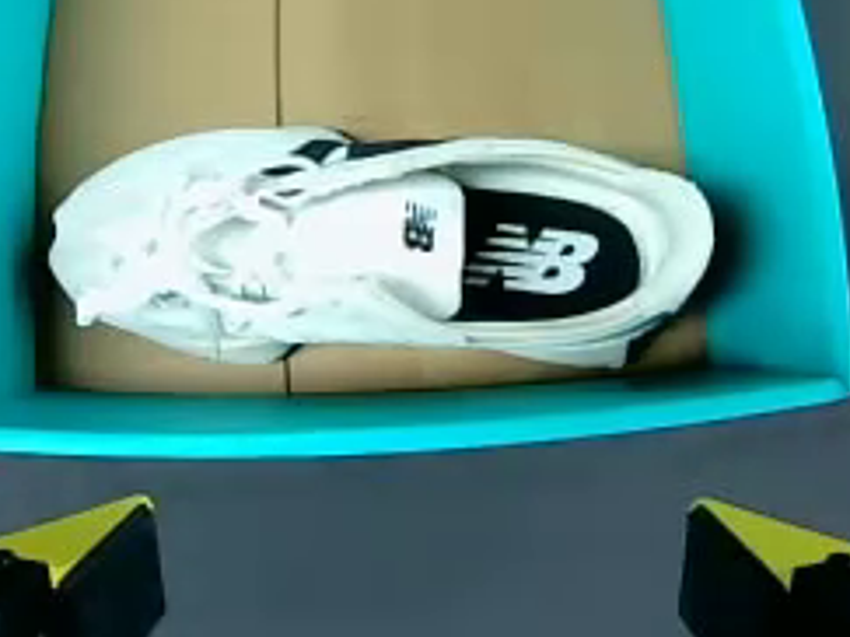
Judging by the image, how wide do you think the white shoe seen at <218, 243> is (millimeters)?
73

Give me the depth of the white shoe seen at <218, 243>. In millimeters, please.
282

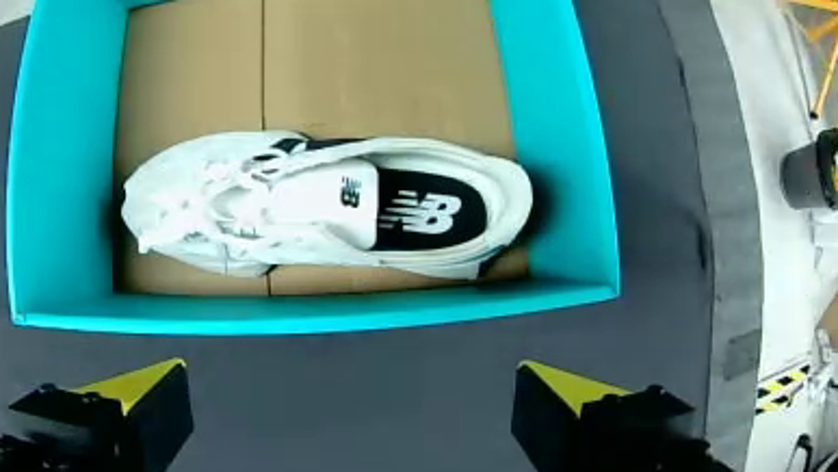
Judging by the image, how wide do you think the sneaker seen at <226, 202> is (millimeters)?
73

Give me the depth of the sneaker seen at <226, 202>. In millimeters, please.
282

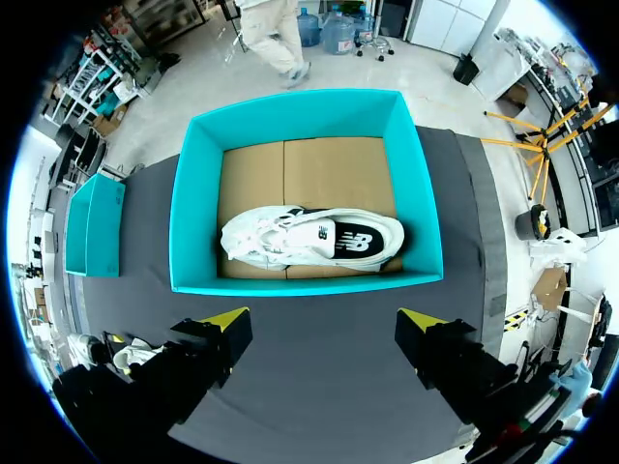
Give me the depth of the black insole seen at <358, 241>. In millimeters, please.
313

